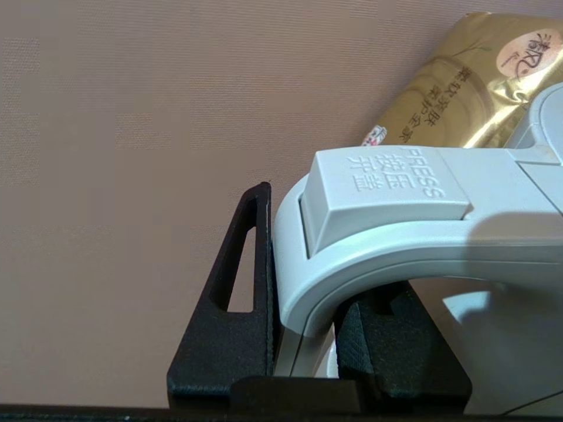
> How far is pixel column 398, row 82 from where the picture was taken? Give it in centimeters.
32 cm
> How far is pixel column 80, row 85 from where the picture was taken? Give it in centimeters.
24 cm
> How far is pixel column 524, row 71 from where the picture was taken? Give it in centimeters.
22 cm
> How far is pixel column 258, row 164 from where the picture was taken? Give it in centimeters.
32 cm
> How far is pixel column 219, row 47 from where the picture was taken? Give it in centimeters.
26 cm
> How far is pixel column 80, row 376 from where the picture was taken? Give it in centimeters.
37 cm
